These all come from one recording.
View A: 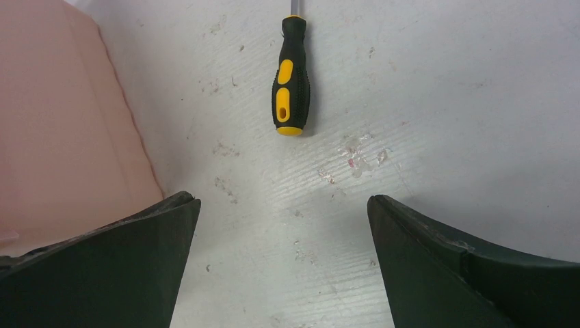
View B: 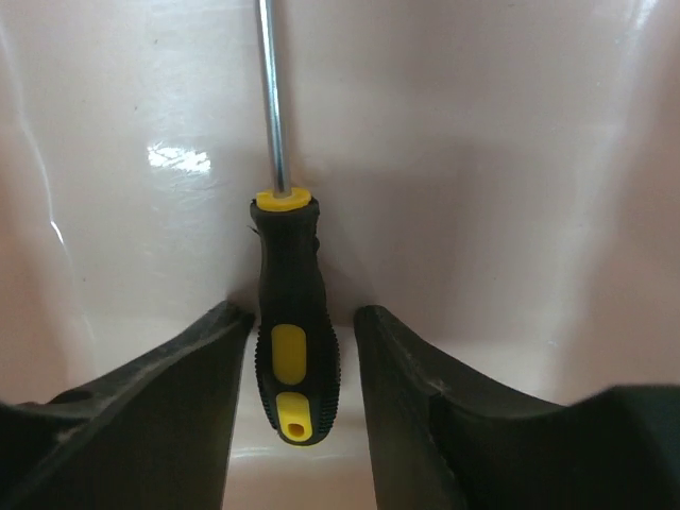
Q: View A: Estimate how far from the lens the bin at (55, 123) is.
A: About 20.1 centimetres.
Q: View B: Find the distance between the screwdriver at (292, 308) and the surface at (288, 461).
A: About 8.7 centimetres.
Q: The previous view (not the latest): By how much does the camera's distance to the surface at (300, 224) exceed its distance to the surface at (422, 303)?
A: About 11.6 centimetres.
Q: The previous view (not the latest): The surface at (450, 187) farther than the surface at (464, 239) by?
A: About 8.1 centimetres.
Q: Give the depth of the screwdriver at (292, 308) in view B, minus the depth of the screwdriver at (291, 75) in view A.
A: -7.1 centimetres.
